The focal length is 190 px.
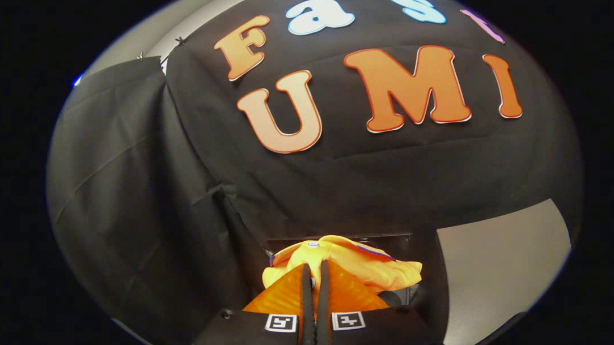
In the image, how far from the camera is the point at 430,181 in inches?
21.83

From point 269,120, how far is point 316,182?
32.7 cm

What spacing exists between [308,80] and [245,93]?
0.870 ft

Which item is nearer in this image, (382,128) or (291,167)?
(382,128)

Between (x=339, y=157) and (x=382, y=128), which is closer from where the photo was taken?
(x=382, y=128)

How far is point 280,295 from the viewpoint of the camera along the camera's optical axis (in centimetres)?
8.5

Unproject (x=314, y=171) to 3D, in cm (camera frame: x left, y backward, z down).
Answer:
(-3.0, -70.7, -0.5)

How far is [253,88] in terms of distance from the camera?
621mm

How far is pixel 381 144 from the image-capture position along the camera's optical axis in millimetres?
559

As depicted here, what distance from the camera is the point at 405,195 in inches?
24.31

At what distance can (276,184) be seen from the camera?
0.817 m

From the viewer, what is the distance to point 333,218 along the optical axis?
2.613 ft

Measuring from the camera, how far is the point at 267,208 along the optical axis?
0.890m

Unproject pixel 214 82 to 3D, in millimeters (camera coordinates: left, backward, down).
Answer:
(415, -664, -470)

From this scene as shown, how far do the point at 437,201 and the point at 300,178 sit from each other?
1.843ft

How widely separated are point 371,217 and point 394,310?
711 millimetres
